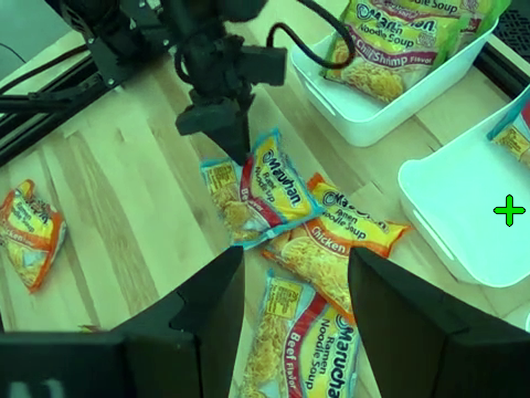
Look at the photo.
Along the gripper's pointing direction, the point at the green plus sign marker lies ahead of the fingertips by 257mm.
